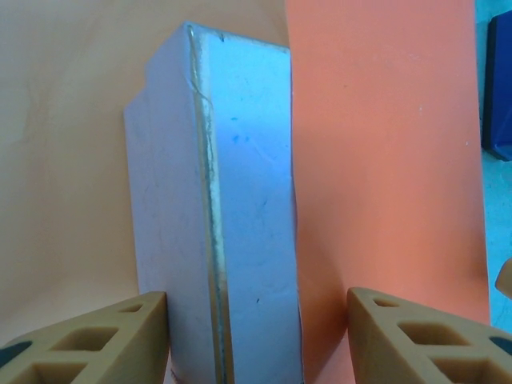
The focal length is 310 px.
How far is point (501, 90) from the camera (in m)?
0.32
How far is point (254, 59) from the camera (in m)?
0.07
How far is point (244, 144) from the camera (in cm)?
7.1
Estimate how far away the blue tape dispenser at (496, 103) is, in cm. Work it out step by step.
Physical span ~ 15.4 cm
Endpoints: (496, 16), (496, 158)
Apparent span = 158 - 16 = 142 px
Distance from the camera = focal length * physical span / apparent span = 310 * 15.4 / 142 = 33.6 cm
